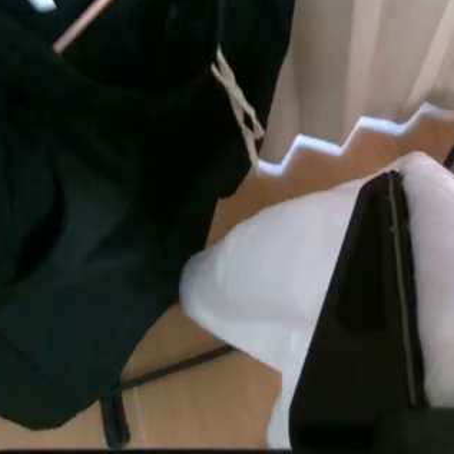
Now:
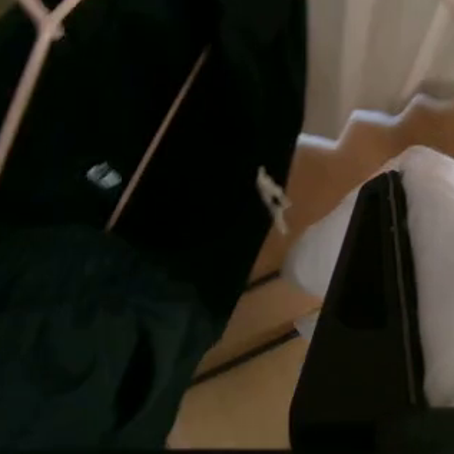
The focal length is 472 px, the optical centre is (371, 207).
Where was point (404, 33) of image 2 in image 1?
[410, 31]
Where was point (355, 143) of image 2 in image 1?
[359, 149]
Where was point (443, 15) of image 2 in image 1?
[449, 14]
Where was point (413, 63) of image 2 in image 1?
[418, 65]
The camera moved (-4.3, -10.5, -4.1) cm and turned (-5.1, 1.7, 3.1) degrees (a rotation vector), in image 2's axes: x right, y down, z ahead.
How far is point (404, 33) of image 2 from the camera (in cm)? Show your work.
Same point in image 1: (410, 31)
Lens distortion: small
Without the rotation = (410, 31) rotated by (5.1, -1.7, -3.1) degrees = (386, -20)
Shift in y = -20 - 33 = -53 px
Pixels from centre = -20 - 207 = -227 px
Depth = (focal length · move down - pixels from centre · move ahead) / shift = (472 · (-10.5) - (-227) · (-4.1)) / (-53) = (-4956 - 930.7) / (-53) = -5886.7 / (-53) = 111.1 cm
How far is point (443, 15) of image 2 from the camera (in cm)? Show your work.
Same point in image 1: (449, 14)
Lens distortion: small
Without the rotation = (449, 14) rotated by (5.1, -1.7, -3.1) degrees = (426, -40)
Shift in y = -40 - 15 = -55 px
Pixels from centre = -40 - 207 = -247 px
Depth = (focal length · move down - pixels from centre · move ahead) / shift = (472 · (-10.5) - (-247) · (-4.1)) / (-55) = (-4956 - 1012.7) / (-55) = -5968.7 / (-55) = 108.5 cm
